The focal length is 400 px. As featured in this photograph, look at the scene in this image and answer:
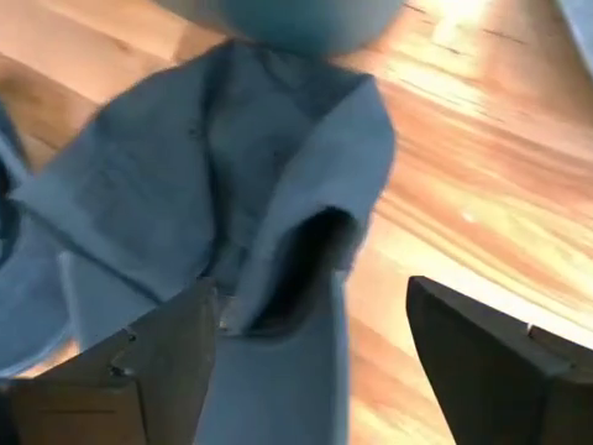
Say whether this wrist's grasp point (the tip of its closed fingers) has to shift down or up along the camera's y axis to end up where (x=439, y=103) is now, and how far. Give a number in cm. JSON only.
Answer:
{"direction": "up", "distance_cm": 7.5}

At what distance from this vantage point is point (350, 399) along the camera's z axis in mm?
206

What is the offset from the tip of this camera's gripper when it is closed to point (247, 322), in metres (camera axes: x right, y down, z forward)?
(-0.030, 0.029, 0.081)

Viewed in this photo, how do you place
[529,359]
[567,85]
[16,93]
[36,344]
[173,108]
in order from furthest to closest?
[16,93], [36,344], [173,108], [567,85], [529,359]

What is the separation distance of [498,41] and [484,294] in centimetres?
11.6

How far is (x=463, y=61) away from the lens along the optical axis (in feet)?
0.621

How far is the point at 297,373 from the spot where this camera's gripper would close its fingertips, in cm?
9.8

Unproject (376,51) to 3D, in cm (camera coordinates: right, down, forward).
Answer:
(4.0, -8.6, 20.3)

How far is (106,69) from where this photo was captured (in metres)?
0.261

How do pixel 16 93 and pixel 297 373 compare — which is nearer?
pixel 297 373

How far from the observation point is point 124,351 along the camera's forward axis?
0.064 m

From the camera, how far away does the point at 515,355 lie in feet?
0.217

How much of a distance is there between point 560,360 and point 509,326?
0.042 ft

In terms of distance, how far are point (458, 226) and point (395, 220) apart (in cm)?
2.9

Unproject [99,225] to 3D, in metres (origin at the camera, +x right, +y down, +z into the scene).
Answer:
(-0.104, 0.002, 0.206)

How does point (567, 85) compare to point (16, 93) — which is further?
point (16, 93)

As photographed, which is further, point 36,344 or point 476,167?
point 36,344

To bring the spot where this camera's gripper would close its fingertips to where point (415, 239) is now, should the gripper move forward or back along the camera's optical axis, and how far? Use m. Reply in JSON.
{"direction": "forward", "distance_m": 0.086}

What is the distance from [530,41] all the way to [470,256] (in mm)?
100

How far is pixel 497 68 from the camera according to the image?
185 mm

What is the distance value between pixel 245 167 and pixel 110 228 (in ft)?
0.257

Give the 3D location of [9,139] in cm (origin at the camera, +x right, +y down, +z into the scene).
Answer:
(-19.2, -5.6, 25.8)

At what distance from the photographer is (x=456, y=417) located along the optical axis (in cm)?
8.5

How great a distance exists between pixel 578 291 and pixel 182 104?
20.3 centimetres

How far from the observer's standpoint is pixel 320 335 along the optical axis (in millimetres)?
182

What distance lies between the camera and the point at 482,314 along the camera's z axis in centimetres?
8.2

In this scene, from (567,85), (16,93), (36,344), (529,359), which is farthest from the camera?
(16,93)
